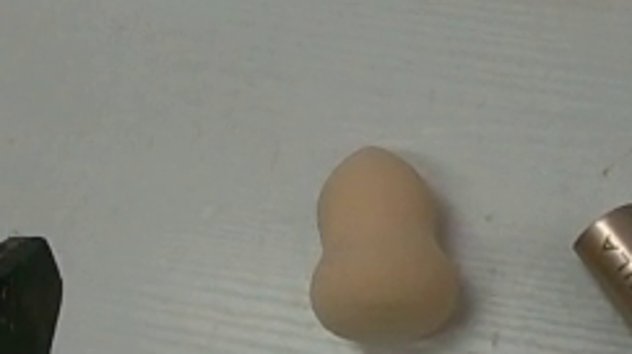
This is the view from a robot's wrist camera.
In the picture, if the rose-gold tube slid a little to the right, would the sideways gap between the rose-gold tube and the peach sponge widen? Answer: yes
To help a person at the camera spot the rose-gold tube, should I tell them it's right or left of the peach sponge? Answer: right
